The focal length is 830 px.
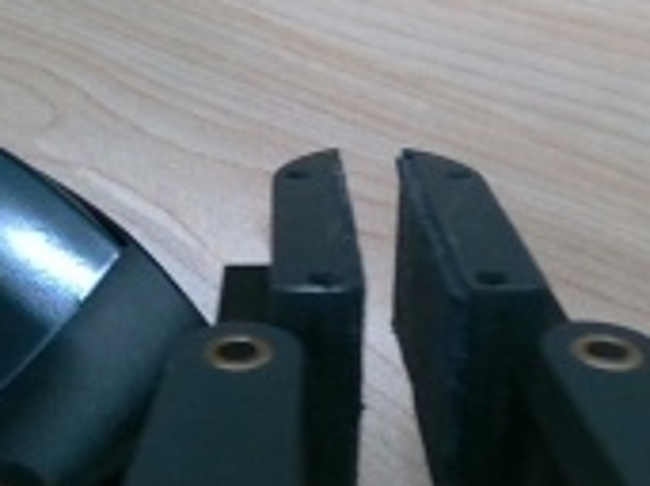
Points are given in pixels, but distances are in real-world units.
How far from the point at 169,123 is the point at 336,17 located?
0.044 metres

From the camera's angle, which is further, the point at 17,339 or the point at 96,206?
the point at 96,206

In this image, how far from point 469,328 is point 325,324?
12mm

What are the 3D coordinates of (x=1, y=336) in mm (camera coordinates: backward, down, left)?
(-128, 14, 50)

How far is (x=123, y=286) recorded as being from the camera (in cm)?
13.2

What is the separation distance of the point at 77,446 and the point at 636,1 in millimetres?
140

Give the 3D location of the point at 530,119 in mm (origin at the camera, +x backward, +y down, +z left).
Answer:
(-159, -24, -39)

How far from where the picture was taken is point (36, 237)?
136mm

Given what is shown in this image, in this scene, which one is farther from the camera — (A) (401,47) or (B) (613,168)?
(A) (401,47)

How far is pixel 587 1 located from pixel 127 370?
122 millimetres

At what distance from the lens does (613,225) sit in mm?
145

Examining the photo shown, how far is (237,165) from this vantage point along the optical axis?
0.159m

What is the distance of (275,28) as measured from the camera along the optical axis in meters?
0.178

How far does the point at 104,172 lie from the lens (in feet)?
0.529

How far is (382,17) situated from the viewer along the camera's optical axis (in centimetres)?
17.7

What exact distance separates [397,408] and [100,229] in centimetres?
5.6

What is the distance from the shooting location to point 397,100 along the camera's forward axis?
0.539 feet

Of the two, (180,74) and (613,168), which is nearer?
(613,168)

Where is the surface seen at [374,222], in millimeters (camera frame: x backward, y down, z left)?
(-149, -4, -9)

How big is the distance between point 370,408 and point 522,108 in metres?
0.067

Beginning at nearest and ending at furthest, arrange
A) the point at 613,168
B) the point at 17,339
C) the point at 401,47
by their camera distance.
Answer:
the point at 17,339 → the point at 613,168 → the point at 401,47

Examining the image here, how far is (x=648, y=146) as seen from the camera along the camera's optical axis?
153 mm

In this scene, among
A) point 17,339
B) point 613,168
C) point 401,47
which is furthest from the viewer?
point 401,47
